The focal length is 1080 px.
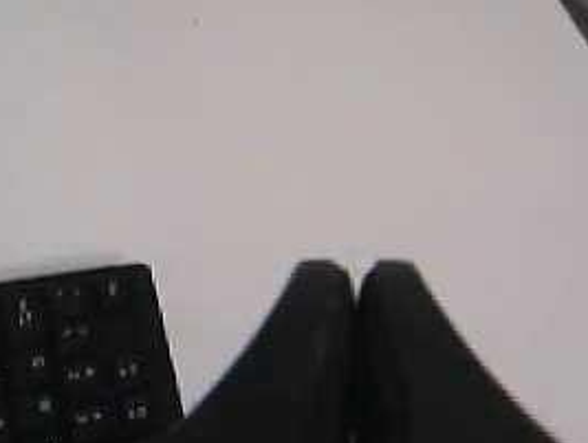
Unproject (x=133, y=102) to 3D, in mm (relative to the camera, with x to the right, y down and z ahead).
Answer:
(-87, -64, 585)

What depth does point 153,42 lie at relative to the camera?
24.14 inches

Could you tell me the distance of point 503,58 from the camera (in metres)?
0.684

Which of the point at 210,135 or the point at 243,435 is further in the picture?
the point at 210,135

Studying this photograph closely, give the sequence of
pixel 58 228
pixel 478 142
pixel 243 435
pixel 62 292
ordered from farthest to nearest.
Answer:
1. pixel 478 142
2. pixel 58 228
3. pixel 62 292
4. pixel 243 435

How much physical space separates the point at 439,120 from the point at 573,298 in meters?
0.130

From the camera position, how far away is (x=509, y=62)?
2.241ft

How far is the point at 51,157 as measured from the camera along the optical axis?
552mm

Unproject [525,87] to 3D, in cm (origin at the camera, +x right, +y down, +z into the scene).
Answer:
(14.6, -8.4, 67.3)

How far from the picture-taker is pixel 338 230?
0.572 metres

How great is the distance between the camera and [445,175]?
0.614 metres

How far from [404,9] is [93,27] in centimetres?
20.1

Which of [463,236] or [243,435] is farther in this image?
[463,236]

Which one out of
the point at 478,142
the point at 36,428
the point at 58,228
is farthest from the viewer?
the point at 478,142

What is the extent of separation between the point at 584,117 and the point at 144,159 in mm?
282

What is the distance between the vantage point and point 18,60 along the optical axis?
582 mm

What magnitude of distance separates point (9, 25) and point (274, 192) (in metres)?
0.173

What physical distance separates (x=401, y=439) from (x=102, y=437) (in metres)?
0.394

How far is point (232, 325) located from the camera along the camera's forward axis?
1.719ft

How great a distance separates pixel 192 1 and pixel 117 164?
0.134m

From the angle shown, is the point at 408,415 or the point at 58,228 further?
the point at 58,228

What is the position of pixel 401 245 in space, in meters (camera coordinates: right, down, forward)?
(0.057, 0.013, 0.578)

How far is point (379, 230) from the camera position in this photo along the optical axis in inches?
22.82
